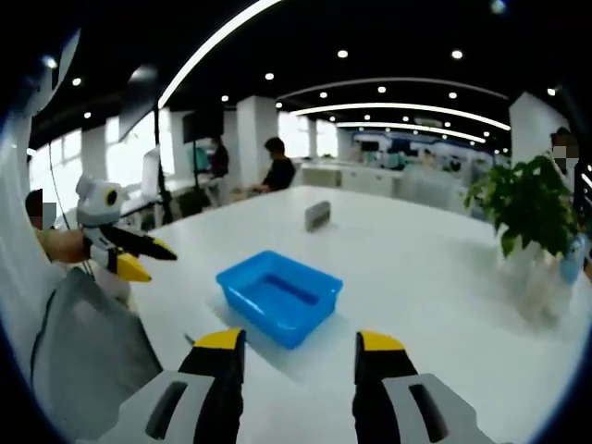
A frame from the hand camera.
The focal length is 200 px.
- true distance pixel 203,184 to the container at 277,294 (m): 2.11
- pixel 333,113 distance from lens (m): 5.13
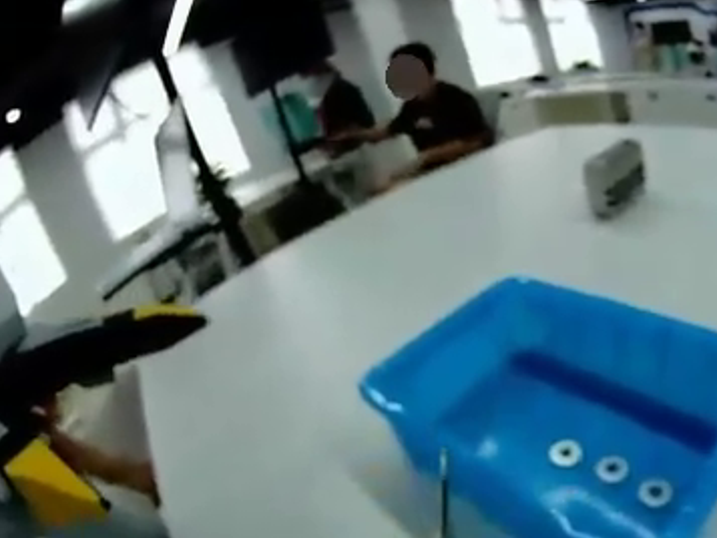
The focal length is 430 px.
- true distance pixel 577,131 to pixel 284,133 (m): 1.29
- the blue container at 595,410 distance from lens (m): 0.19
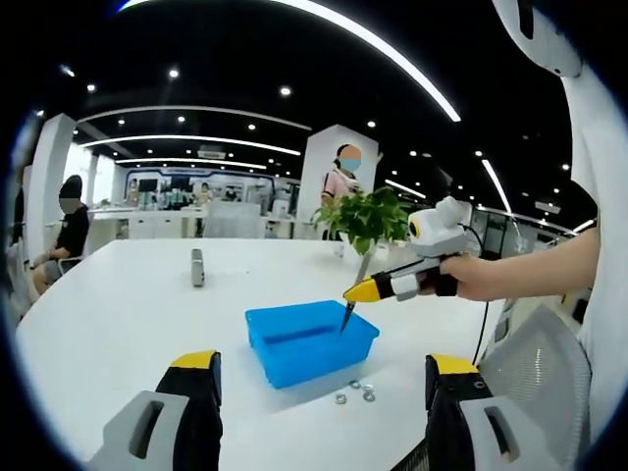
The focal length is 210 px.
- true distance the potted plant at 367,220 to the container at 308,338 (m): 0.50
- pixel 227,388 distance from lens (m): 0.19
